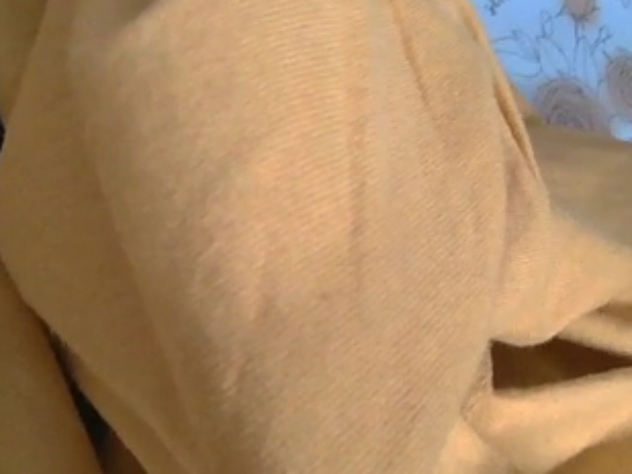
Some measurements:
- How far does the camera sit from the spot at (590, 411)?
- Somewhere near 14.9 cm.
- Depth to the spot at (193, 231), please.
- I'd estimate 7.6 cm.
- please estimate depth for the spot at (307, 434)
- The spot at (307, 434) sits about 7.5 cm away.
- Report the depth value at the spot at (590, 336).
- The spot at (590, 336) sits about 16.5 cm away.
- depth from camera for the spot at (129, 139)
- About 7.8 cm from the camera.
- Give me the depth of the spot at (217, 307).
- 7.6 cm, roughly.
